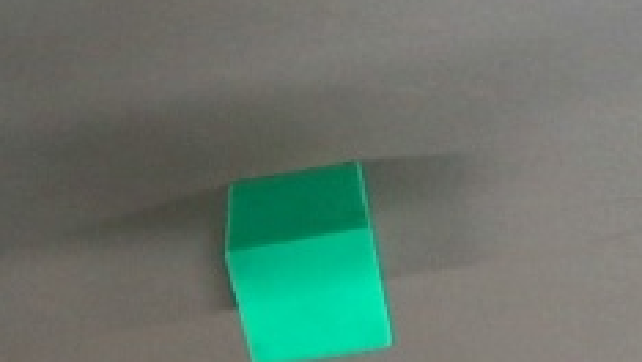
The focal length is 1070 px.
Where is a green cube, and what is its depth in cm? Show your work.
Pixel: (303, 248)
Endpoints: (286, 172), (320, 359)
Apparent size = sqrt((320 - 286)**2 + (359 - 172)**2) = 190 px
Real size ~ 4.9 cm
Distance = focal length * real size / apparent size = 1070 * 4.9 / 190 = 27.6 cm
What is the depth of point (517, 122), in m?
0.280
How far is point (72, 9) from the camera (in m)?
0.265
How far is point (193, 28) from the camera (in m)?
0.268
